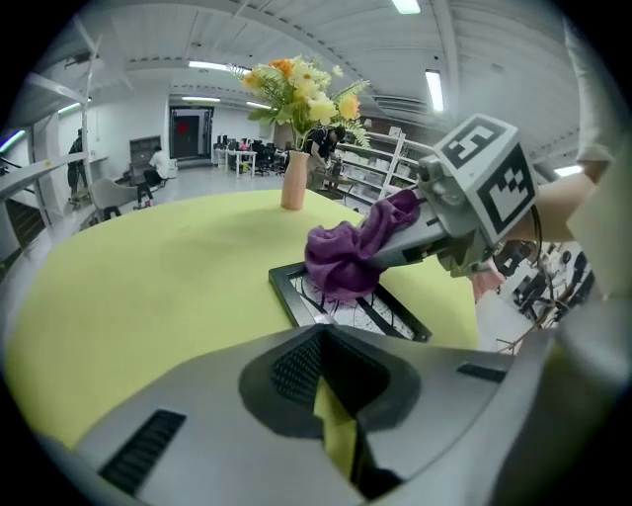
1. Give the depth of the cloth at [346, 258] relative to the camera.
approx. 158 mm
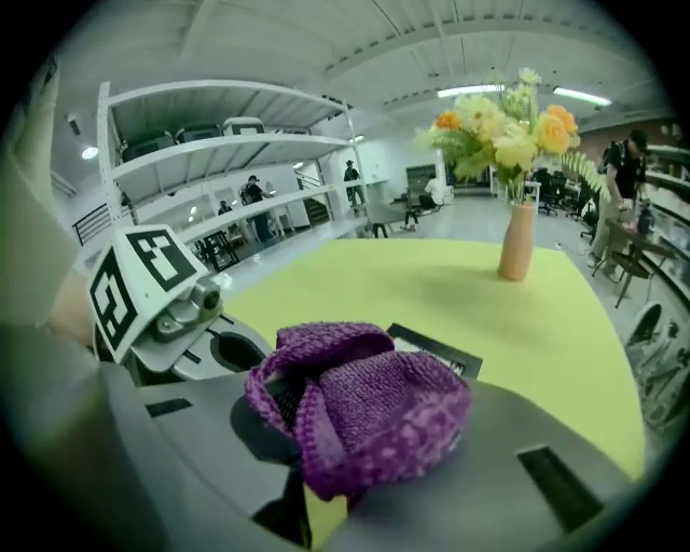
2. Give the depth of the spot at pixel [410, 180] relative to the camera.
approx. 4358 mm
